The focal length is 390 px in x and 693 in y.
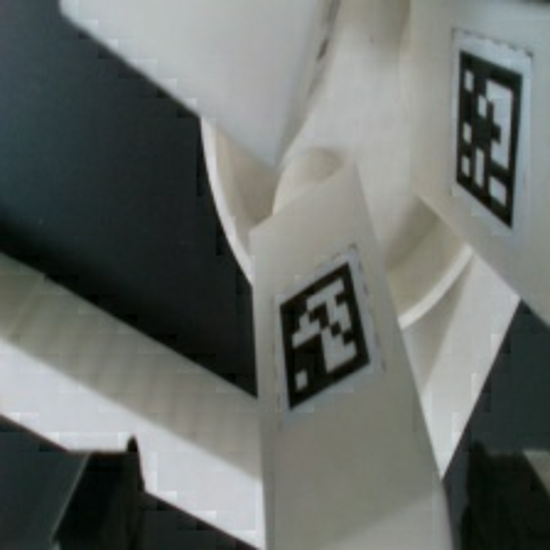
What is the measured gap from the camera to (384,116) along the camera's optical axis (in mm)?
143

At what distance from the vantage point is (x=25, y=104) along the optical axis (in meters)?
0.15

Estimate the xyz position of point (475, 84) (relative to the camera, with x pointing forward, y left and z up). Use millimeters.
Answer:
(92, -46, 25)

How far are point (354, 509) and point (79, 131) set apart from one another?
0.14 metres

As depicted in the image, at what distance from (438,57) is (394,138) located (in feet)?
0.14

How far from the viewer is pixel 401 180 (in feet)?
0.49

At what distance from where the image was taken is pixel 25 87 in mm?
151

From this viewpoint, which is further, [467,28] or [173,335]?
[173,335]

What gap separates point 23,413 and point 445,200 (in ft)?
0.52

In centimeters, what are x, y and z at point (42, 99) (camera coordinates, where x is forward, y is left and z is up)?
(15.2, 9.2, 3.8)

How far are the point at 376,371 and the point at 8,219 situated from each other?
0.522ft

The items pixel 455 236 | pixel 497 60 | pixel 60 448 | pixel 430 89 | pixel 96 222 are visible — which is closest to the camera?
pixel 497 60

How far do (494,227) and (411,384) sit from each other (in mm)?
31

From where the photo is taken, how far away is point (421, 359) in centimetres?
15.3

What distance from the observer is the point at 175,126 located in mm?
155

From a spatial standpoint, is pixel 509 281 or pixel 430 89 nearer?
pixel 509 281

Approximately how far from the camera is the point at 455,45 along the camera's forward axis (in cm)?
9.6

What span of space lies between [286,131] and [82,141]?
0.12 metres

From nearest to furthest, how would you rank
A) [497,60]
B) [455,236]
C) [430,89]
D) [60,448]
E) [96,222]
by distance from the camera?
[497,60] < [430,89] < [455,236] < [96,222] < [60,448]

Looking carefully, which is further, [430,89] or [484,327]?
[484,327]

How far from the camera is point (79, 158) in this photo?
15.8 cm

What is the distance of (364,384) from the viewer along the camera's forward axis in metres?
0.09

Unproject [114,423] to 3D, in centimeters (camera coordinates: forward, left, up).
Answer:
(15.3, 6.5, -3.4)
